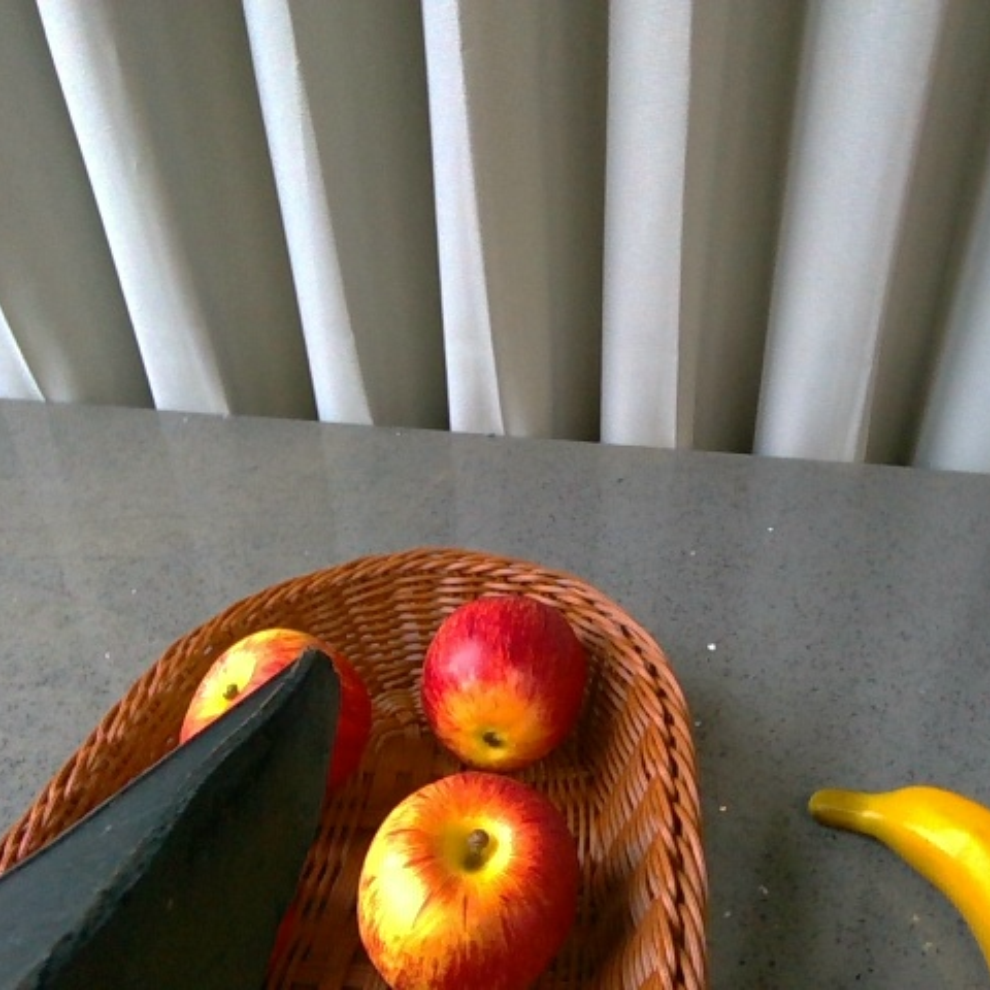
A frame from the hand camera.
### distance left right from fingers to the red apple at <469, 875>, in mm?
Roughly 46 millimeters to the left.

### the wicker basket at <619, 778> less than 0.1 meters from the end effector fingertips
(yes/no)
No.

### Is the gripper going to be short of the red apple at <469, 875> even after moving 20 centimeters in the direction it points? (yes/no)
No.

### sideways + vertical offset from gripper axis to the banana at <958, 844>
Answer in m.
Aligning the claw with the banana at <958, 844> in the tool frame takes 0.141 meters to the right and 0.215 meters down.

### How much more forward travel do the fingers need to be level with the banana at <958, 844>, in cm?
14.0 centimeters.

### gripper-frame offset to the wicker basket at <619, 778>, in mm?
Move the gripper 5 millimeters to the right, 200 millimeters down and 162 millimeters forward.

